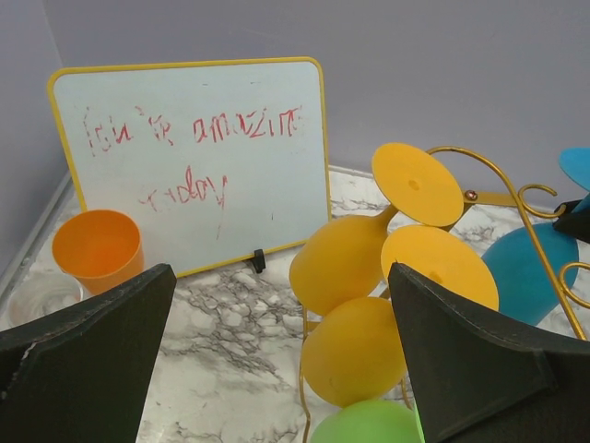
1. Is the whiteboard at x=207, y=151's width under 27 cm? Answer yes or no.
no
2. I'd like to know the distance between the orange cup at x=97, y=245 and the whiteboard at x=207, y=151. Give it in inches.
7.1 in
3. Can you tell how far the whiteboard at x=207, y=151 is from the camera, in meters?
0.486 m
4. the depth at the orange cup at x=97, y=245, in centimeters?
41.5 cm
